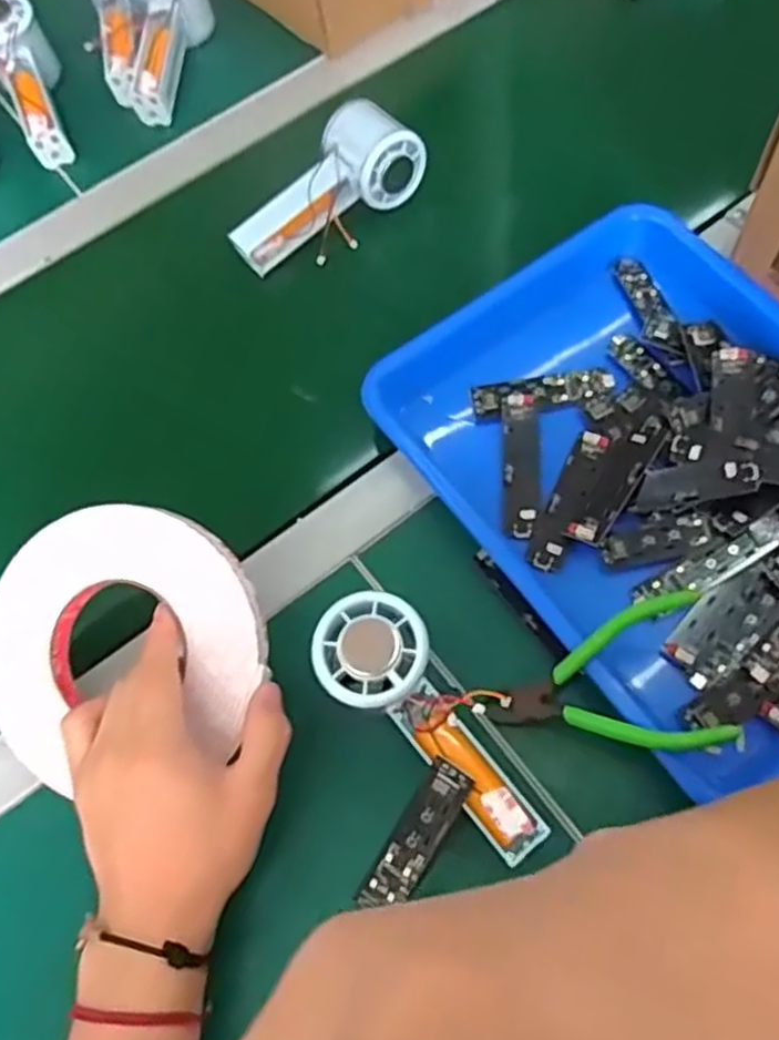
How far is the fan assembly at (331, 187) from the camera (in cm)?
56.0
